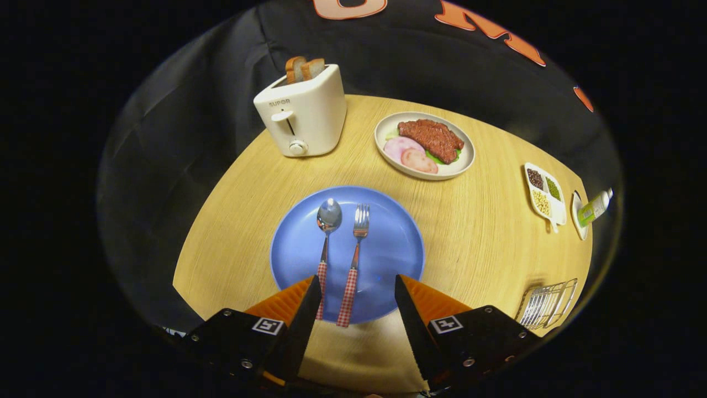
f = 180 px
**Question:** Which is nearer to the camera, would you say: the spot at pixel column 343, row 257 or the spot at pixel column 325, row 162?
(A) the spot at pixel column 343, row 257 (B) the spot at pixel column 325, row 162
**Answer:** A

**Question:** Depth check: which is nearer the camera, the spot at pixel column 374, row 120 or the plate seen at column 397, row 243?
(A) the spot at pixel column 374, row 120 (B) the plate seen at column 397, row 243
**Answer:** B

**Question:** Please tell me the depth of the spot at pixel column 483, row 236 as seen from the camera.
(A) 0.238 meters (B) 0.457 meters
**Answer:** A

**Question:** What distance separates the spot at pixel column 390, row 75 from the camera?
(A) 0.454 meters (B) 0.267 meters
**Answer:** A

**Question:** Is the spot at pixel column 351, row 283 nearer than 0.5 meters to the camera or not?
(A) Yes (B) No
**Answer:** A

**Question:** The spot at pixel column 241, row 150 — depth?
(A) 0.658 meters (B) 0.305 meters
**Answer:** A

